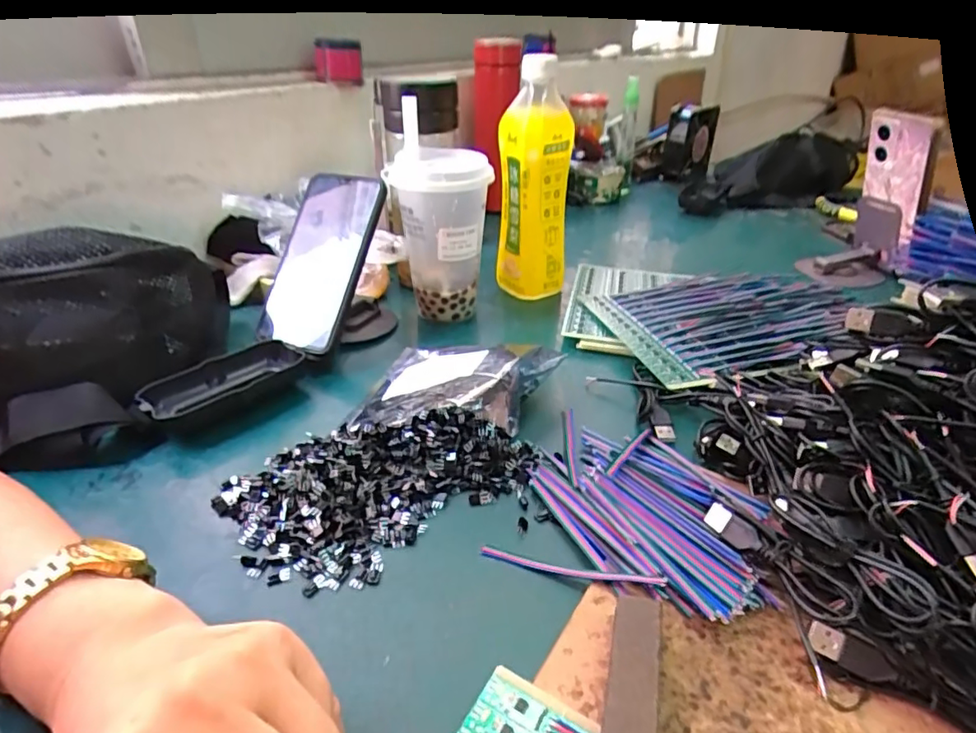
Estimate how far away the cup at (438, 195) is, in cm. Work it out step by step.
Opposite edges: (405, 95), (461, 321)
True size parallel to the image plane ~ 20.8 cm
Size in pixels = sqrt((461 - 405)**2 + (321 - 95)**2) = 233 px
Focal length ~ 560 px
Depth = focal length * true size / size in pixels = 560 * 20.8 / 233 = 50.0 cm
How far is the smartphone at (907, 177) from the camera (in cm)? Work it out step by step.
Opposite edges: (910, 113), (882, 260)
True size parallel to the image plane ~ 15.8 cm
Size in pixels = sqrt((910 - 882)**2 + (260 - 113)**2) = 150 px
Depth = focal length * true size / size in pixels = 560 * 15.8 / 150 = 59.0 cm
